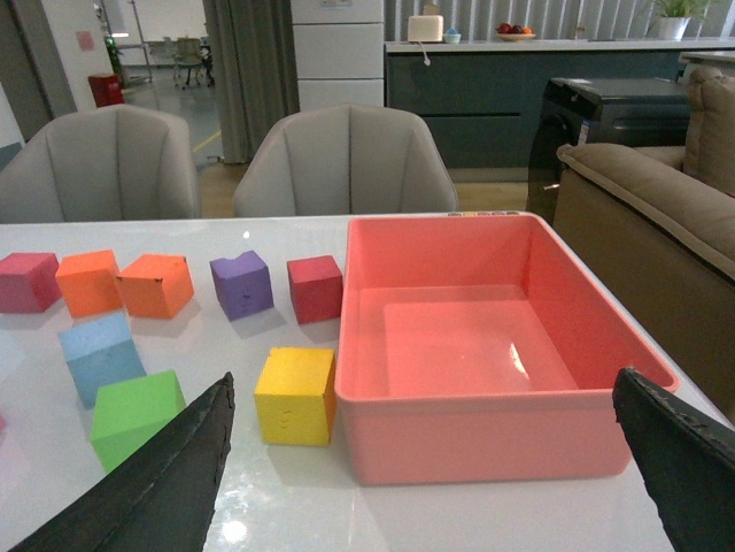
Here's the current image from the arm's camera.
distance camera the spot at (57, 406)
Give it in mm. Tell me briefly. Along the camera's viewing axis, the spot at (57, 406) is 455 mm out.
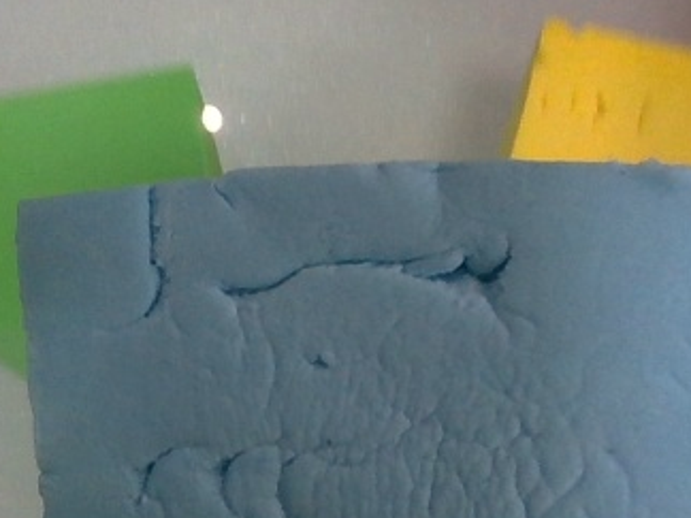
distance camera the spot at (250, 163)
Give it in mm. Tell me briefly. Along the camera's viewing axis, the spot at (250, 163) is 268 mm out.
